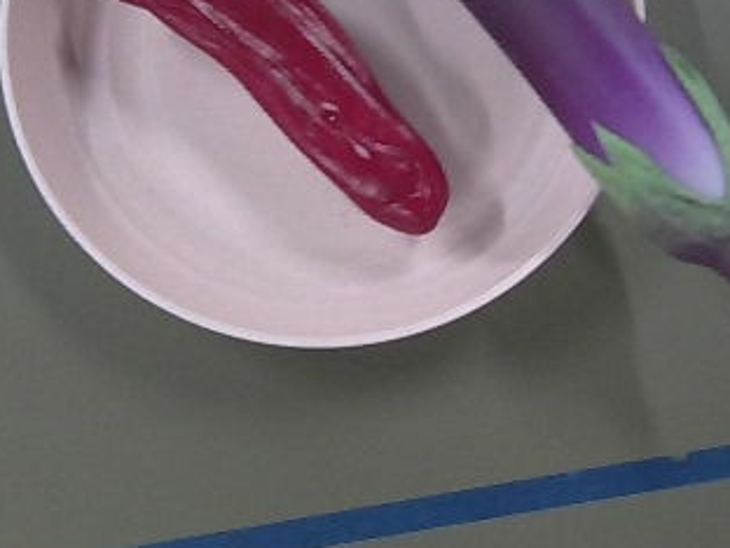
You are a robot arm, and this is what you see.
point [532, 340] range from camera ... 34.8 centimeters
d(point [267, 10], point [155, 338]) ... 11.2 centimeters
point [232, 174] distance to camera ... 35.3 centimeters
point [22, 385] to point [436, 420] dist ... 13.4 centimeters
point [590, 497] to point [532, 340] straight line ... 5.1 centimeters
